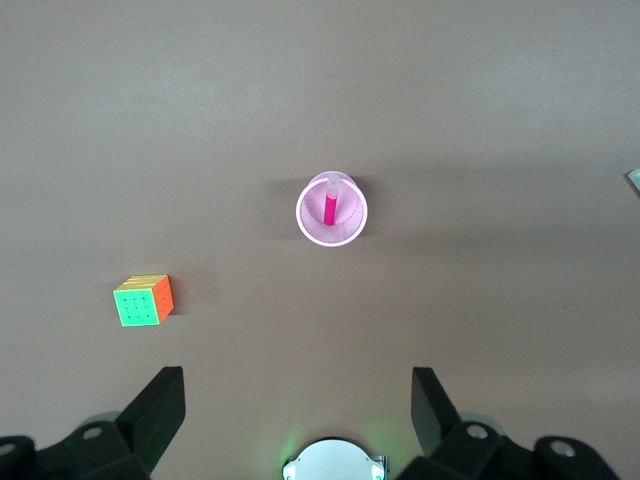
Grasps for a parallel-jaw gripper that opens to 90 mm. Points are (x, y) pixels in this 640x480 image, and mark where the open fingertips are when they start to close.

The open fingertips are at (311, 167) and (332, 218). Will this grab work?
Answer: Yes

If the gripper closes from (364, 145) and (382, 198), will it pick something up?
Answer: No

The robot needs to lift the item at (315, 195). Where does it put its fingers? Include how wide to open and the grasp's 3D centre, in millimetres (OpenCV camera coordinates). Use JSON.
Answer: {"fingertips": [[296, 222], [336, 169]], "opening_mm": 90, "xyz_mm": [-9, -63, 513]}

